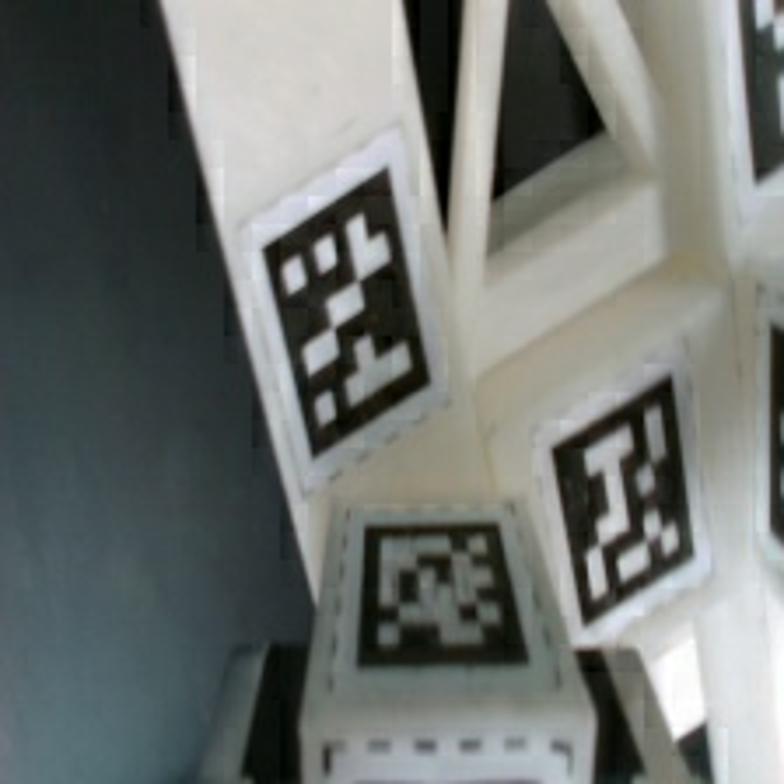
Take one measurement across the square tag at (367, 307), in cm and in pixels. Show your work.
Actual size ≈ 2.6 cm
Opposite edges: (262, 328), (430, 295)
Size in the image = √((430 − 262)² + (328 − 295)²) = 171 px
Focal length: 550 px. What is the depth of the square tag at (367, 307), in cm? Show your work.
Distance = focal length × actual size ÷ size in the image = 550 × 2.6 ÷ 171 = 8.4 cm
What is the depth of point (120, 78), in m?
0.168
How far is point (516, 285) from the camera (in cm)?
9.4
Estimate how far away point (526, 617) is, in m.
0.065
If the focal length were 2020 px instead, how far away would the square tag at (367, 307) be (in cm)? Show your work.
Distance = focal length × actual size ÷ size in the image = 2020 × 2.6 ÷ 171 = 30.7 cm
